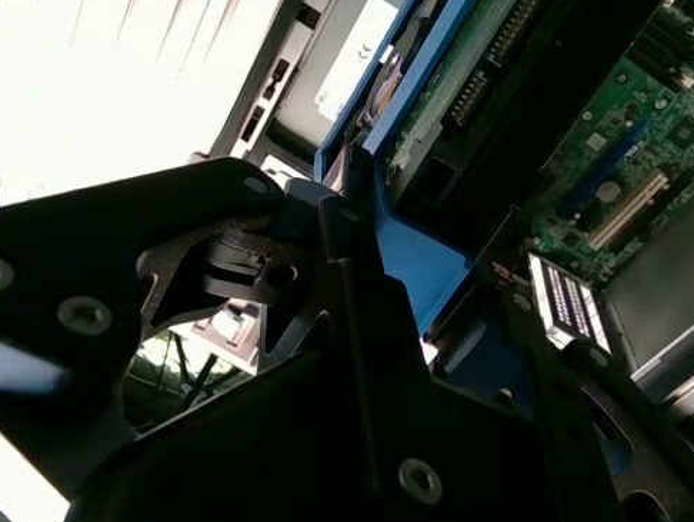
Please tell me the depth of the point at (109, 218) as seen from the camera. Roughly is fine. 87 millimetres
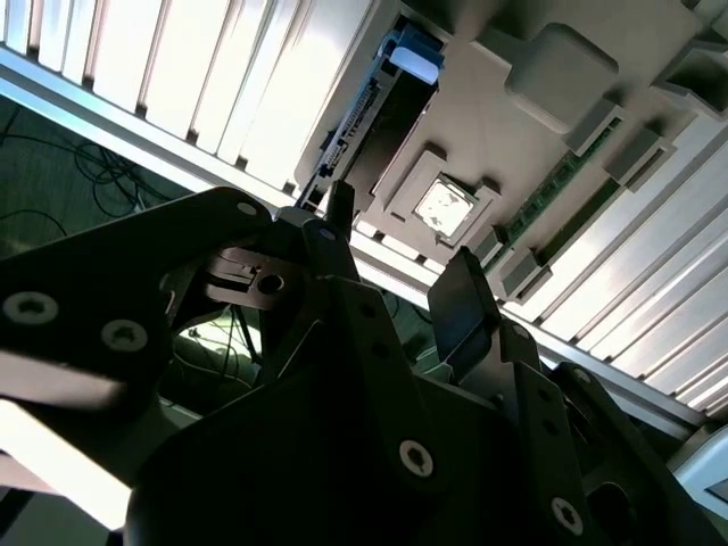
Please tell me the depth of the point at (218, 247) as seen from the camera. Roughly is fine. 93 millimetres
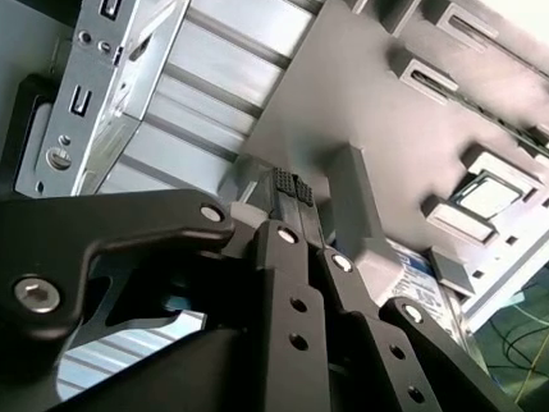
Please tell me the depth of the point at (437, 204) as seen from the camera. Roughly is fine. 382 millimetres
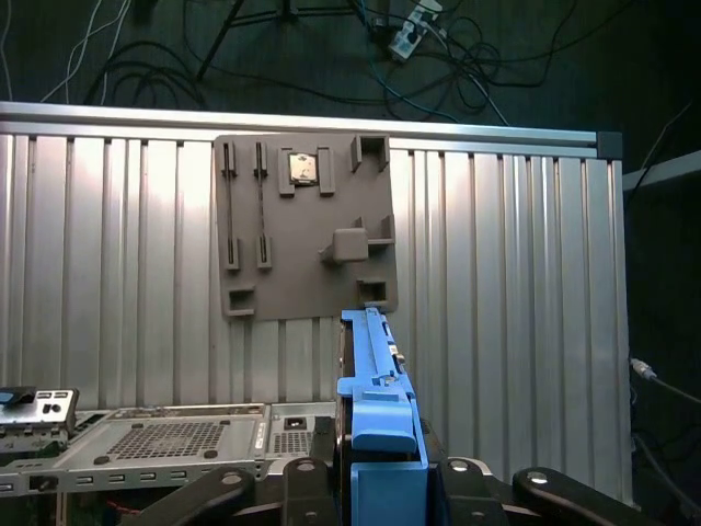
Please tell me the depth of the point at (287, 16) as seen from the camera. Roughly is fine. 1384 millimetres
